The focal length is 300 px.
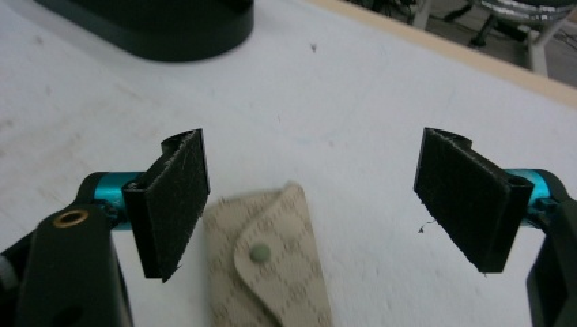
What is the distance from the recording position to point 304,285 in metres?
0.148

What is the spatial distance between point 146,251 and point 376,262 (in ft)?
0.496

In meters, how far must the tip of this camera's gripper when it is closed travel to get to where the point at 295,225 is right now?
0.062

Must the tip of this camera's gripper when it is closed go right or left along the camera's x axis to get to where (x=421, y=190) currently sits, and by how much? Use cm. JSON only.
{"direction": "right", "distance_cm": 4.1}

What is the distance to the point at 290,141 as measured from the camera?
0.789ft

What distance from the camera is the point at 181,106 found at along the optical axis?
25.3 centimetres

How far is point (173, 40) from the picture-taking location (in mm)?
265

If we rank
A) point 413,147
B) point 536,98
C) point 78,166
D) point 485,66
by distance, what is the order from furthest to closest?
point 485,66
point 536,98
point 413,147
point 78,166

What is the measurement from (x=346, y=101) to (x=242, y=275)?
0.616 feet

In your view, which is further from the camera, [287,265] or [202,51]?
[202,51]

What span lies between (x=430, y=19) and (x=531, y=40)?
507 mm

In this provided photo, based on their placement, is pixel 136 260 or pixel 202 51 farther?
pixel 202 51

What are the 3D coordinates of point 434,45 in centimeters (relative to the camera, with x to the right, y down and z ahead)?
(17.4, -13.9, 34.8)

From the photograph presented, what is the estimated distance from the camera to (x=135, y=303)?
0.533 ft

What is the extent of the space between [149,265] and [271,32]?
0.311m

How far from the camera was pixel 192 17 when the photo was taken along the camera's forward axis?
33.3cm

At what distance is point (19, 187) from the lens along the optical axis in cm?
19.7

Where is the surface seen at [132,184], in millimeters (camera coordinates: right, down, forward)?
(-39, 5, 73)

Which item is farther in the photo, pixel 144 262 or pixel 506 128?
pixel 506 128

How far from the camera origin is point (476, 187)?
8.1cm

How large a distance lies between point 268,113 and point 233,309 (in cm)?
16.1

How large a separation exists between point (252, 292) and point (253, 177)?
0.297 ft

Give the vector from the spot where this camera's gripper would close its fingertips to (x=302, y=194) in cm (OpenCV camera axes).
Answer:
(0.0, 1.2, 6.9)

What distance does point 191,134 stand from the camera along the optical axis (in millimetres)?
98

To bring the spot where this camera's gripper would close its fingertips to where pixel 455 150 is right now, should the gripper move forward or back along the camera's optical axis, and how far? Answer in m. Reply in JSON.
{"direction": "back", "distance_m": 0.023}

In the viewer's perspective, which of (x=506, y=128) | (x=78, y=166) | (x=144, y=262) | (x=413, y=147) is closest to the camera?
(x=144, y=262)

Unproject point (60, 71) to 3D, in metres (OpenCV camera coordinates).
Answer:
(-0.207, -0.083, 0.267)
